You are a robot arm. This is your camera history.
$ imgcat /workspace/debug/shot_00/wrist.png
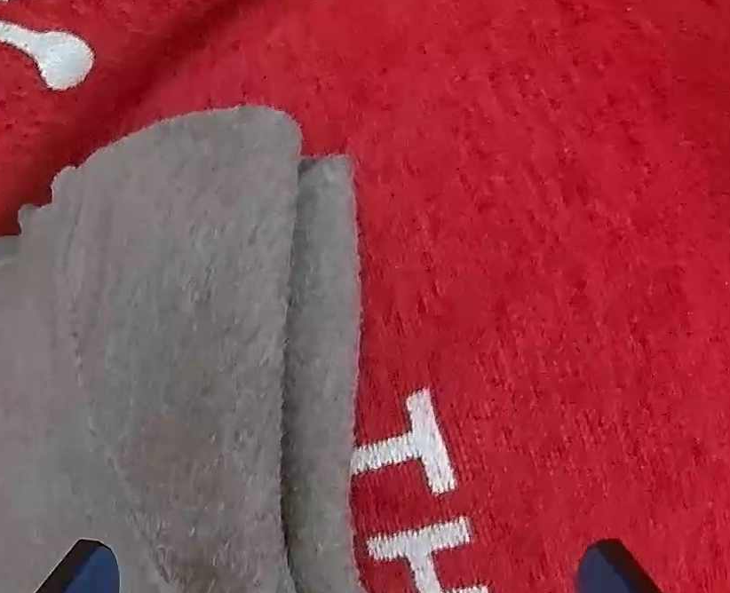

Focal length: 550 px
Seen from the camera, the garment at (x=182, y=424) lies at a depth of 5.5 in.
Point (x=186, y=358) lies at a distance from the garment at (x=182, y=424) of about 0.7 in.
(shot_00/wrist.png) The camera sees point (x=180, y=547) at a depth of 5.1 in.
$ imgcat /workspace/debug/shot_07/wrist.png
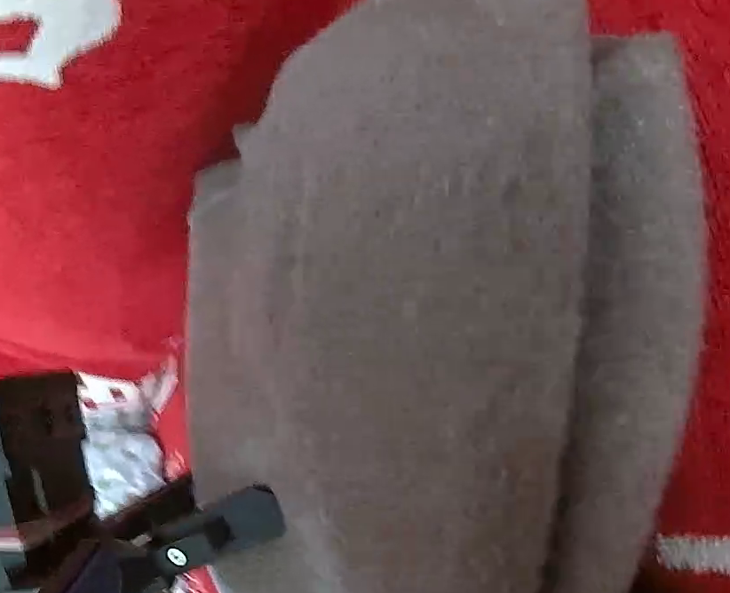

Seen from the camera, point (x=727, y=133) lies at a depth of 2.7 in.
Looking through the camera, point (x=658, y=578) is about 3.2 in away.
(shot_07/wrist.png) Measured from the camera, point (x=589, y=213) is 3.2 in away.
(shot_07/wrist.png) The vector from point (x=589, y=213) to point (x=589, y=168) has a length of 0.3 in.
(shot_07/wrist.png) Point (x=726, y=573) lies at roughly 2.7 in from the camera.
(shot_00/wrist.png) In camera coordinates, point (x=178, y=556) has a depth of 5.1 in.
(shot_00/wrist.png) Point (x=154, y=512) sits 5.4 in from the camera.
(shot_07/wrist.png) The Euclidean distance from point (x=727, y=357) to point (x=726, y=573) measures 1.4 in.
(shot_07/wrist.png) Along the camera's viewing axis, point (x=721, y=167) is 2.8 in out.
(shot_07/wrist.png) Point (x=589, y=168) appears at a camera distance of 3.1 in.
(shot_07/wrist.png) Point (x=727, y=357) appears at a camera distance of 2.8 in.
